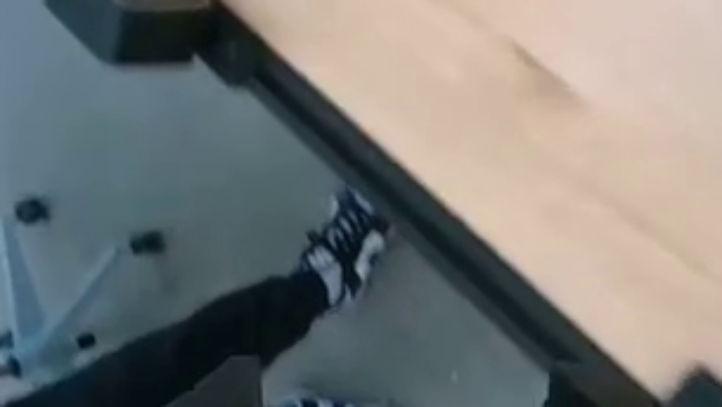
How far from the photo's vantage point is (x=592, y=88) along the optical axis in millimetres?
233

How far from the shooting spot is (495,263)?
260mm

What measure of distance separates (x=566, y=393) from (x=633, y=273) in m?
0.15

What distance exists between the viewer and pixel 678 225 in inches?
8.87

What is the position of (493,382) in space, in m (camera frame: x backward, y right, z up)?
(-1.149, 0.200, -0.271)

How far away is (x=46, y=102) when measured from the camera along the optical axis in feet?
5.49

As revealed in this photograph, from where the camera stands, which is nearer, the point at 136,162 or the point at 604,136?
the point at 604,136

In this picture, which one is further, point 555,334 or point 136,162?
point 136,162

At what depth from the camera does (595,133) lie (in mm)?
235

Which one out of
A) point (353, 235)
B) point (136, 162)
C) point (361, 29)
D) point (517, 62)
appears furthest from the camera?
point (136, 162)

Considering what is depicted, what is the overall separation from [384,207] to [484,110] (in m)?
0.05

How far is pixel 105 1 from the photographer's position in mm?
268

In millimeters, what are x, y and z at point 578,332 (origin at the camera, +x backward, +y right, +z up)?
(-246, 70, -42)

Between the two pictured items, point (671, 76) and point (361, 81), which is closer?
point (671, 76)

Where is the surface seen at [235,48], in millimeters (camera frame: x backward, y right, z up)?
(-303, -49, 60)

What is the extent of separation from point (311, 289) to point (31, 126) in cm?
91.6

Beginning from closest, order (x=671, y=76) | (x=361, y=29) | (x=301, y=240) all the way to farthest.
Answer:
1. (x=671, y=76)
2. (x=361, y=29)
3. (x=301, y=240)

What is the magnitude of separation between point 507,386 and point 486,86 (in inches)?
37.63

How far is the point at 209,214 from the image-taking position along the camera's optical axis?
1.43 metres

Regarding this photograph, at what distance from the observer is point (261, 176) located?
4.421 ft

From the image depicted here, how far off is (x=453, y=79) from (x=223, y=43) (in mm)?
98

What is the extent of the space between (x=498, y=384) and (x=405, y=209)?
93.0cm

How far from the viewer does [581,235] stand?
9.51 inches
